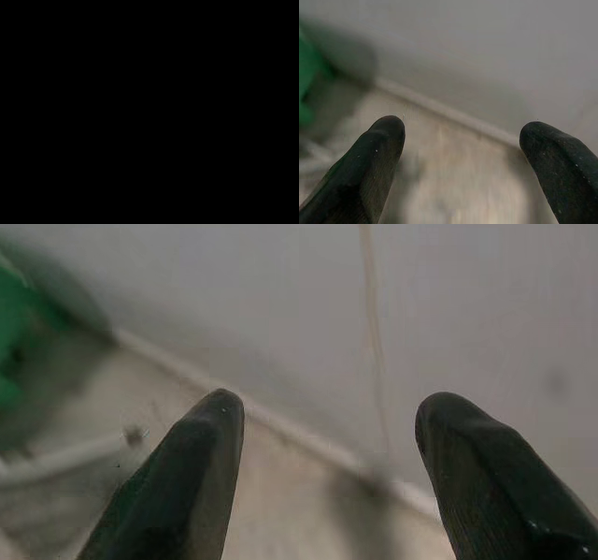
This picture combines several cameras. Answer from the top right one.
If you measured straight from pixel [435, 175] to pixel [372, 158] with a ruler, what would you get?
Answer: Best guess: 0.701 meters.
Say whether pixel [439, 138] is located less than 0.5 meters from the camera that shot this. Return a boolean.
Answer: false
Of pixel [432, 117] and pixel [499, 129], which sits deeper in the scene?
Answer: Pixel [432, 117] is the farther one.
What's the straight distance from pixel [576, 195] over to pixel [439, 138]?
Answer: About 0.750 meters, straight-line.
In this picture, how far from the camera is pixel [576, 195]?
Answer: I'd estimate 0.062 meters.
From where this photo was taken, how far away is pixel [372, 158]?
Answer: 0.064 meters or so.
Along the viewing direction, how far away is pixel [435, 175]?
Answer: 0.727 meters or so.
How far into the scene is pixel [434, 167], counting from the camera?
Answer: About 0.742 meters.
